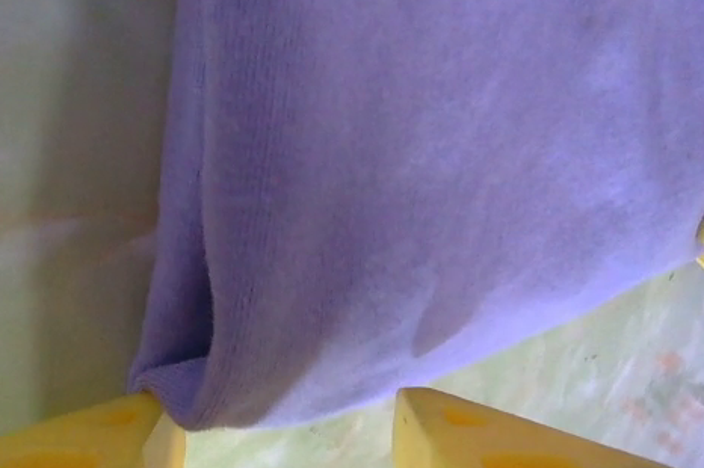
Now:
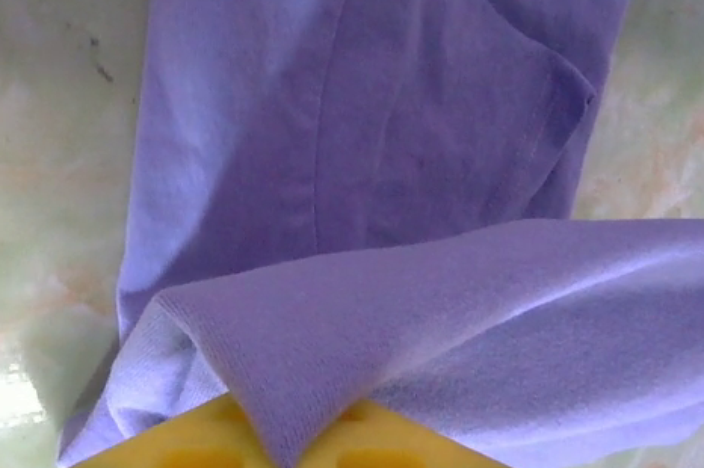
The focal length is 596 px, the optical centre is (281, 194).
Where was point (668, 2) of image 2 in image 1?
out of view
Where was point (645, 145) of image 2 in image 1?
out of view
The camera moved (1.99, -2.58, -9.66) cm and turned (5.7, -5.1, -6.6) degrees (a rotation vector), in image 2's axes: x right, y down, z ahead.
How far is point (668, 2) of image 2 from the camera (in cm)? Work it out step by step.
Same point in image 1: out of view, so can't triangulate
Depth: about 27.6 cm
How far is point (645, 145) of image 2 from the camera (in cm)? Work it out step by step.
Same point in image 1: out of view, so can't triangulate
Depth: about 29.7 cm
